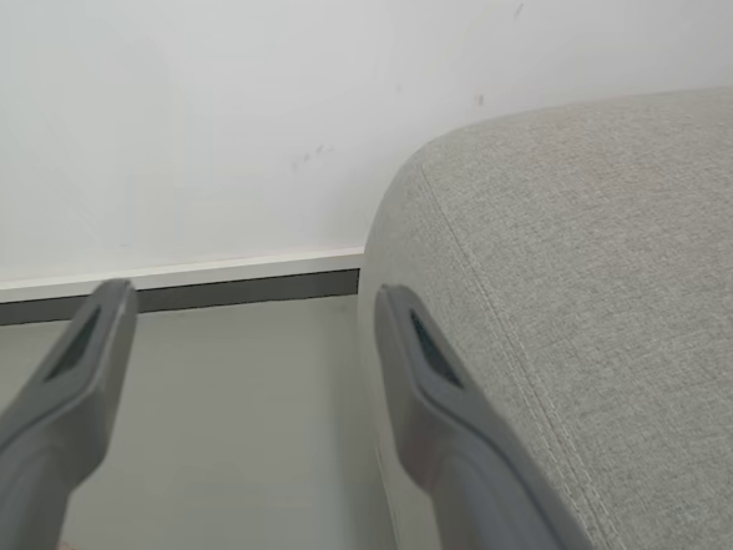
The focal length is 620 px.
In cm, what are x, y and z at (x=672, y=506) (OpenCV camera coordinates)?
(9.9, 7.6, 21.7)

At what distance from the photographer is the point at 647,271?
292mm

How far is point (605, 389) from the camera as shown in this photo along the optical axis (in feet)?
0.839

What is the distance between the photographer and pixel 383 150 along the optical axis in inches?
27.90

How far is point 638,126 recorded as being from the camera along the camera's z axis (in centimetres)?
39.7

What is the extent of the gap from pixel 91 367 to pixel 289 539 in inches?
20.68

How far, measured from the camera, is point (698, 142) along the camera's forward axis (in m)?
0.369

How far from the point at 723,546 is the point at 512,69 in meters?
0.563

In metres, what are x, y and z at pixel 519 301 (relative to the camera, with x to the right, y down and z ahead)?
(0.071, 0.012, 0.307)

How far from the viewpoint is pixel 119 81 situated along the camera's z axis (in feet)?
2.000

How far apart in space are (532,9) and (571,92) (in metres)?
0.107

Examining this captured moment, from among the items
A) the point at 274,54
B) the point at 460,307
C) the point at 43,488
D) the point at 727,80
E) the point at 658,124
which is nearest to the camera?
the point at 43,488

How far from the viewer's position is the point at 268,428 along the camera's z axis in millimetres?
654

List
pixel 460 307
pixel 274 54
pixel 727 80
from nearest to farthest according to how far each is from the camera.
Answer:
pixel 460 307, pixel 274 54, pixel 727 80

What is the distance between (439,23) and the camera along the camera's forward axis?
63.2 cm

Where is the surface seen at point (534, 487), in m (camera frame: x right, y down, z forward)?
(0.018, 0.024, 0.072)

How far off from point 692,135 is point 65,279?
686 mm

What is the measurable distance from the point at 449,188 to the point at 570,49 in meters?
0.369

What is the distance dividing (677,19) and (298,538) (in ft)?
2.108

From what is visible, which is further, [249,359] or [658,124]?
[249,359]

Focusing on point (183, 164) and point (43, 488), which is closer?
point (43, 488)

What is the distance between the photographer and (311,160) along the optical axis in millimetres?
702

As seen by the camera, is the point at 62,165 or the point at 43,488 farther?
the point at 62,165
